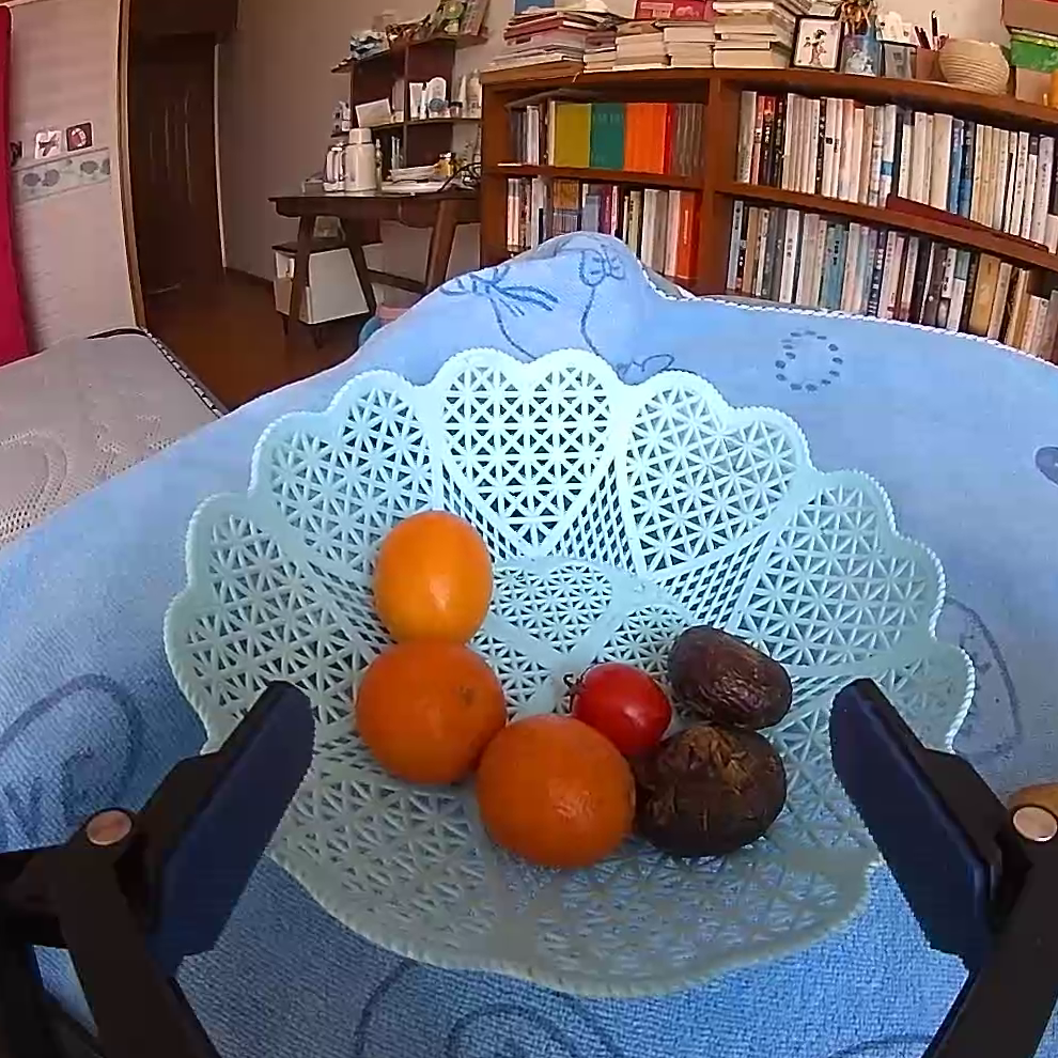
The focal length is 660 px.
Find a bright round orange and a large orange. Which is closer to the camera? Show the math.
Bright round orange: at (558, 792), depth ≈ 13.9 cm
Large orange: at (433, 560), depth ≈ 18.9 cm
Compare the depths: 13.9 < 18.9
Answer: bright round orange
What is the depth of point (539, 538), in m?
0.248
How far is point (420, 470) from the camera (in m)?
0.233
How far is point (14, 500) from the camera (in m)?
0.909
